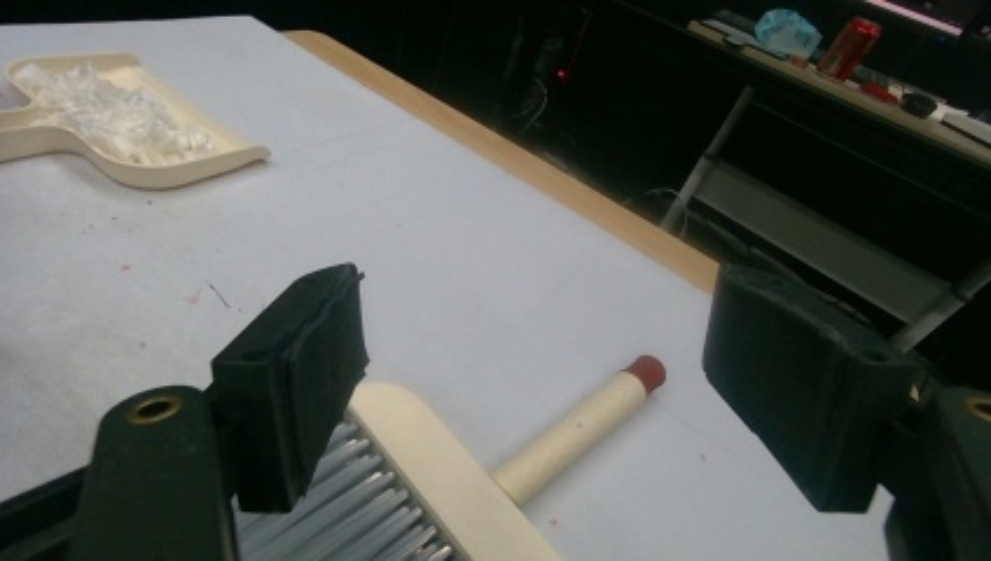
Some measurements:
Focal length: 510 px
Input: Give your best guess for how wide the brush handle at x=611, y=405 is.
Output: 2.0 cm.
